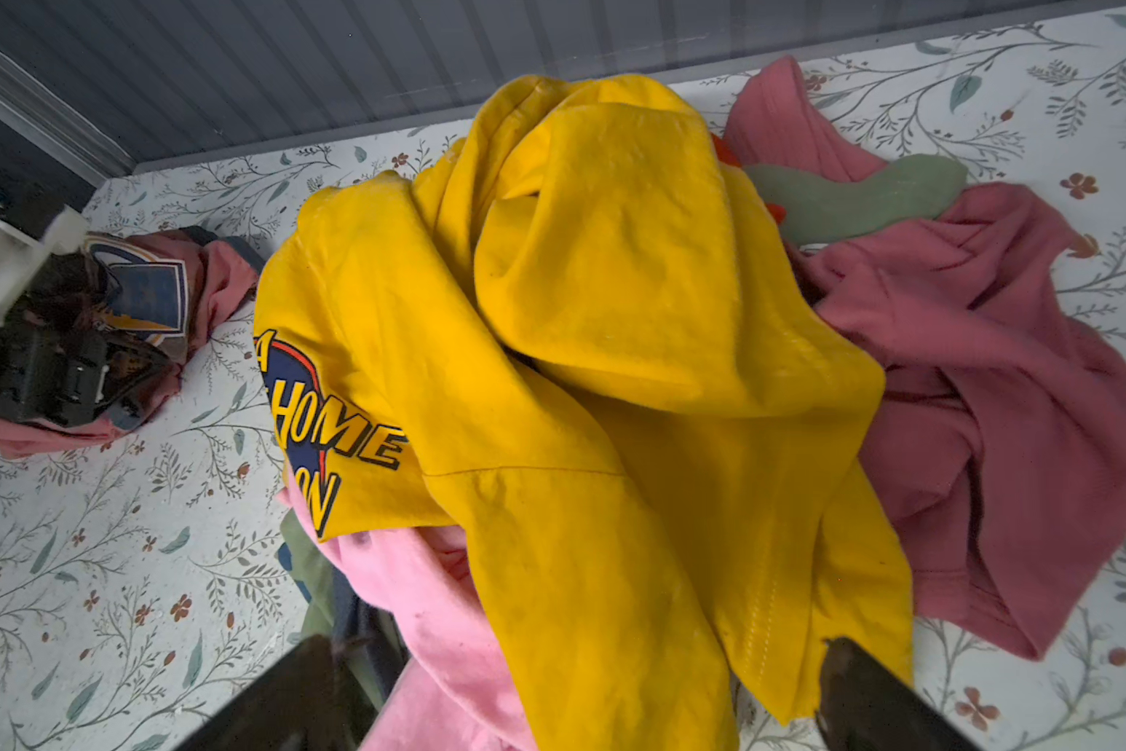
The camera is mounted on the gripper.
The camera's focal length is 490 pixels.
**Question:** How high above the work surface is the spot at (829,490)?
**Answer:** 0.066 metres

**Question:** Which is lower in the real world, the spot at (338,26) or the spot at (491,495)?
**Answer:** the spot at (338,26)

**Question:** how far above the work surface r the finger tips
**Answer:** 0.175 metres

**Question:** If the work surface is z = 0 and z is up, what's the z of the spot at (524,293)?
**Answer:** 0.145 metres

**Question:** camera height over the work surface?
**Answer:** 0.277 metres

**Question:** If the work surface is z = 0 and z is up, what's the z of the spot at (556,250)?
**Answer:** 0.144 metres

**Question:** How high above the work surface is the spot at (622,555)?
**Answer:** 0.104 metres

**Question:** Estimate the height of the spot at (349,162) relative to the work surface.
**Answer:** 0.000 metres

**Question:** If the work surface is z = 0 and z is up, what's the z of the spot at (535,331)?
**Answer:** 0.136 metres

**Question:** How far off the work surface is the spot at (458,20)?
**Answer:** 0.054 metres

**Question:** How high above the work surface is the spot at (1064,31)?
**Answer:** 0.000 metres

